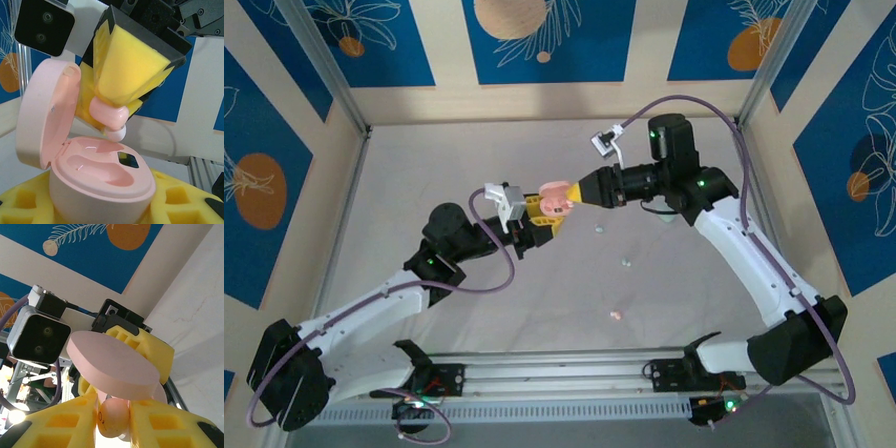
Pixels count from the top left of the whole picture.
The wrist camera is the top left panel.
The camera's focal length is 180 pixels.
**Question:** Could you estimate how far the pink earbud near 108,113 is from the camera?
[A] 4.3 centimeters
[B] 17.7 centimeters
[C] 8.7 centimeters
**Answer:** C

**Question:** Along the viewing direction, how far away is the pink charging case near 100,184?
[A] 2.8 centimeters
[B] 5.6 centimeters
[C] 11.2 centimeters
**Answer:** B

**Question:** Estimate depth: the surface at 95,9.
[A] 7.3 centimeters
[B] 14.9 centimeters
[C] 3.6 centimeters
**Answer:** B

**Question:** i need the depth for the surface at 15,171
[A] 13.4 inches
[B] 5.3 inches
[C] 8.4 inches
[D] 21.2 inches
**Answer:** D

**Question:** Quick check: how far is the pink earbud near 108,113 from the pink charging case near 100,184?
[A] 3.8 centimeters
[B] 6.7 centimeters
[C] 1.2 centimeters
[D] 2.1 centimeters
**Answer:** A

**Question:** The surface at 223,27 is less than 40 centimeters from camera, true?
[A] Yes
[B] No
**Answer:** A

